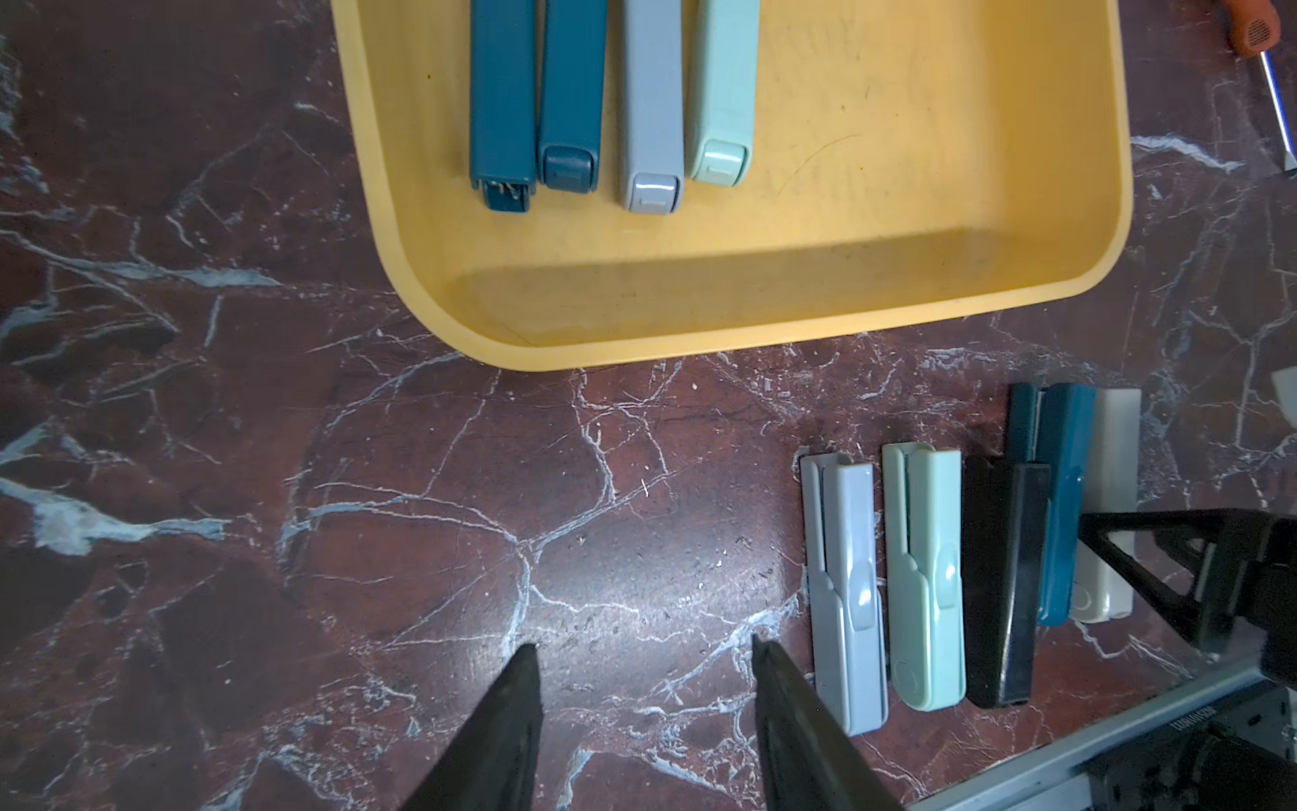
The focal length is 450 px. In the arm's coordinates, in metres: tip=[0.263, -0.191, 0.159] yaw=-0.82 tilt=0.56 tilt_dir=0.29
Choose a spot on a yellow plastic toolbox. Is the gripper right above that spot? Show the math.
Yellow plastic toolbox: at (934, 192)
Spot straight below the gripper: (571, 515)
Gap right in the picture ≈ 0.225 m
Gap up in the picture ≈ 0.178 m
Picture right, in the arm's axes = (cos(yaw), sin(yaw)) = (cos(-0.82), sin(-0.82)) = (0.682, -0.731)
Picture up, in the arm's axes = (-sin(yaw), cos(yaw)) = (0.731, 0.682)
Move = gap right * picture right + gap up * picture up = 0.225 * (0.682, -0.731) + 0.178 * (0.731, 0.682) = (0.284, -0.043) m
New position = tip + move = (0.263, -0.191) + (0.284, -0.043) = (0.547, -0.234) m
Distance to move = sqrt(0.284^2 + (-0.043)^2) = 0.287 m
Lined up (within 0.02 m)? 0.287 >= 0.02, so no
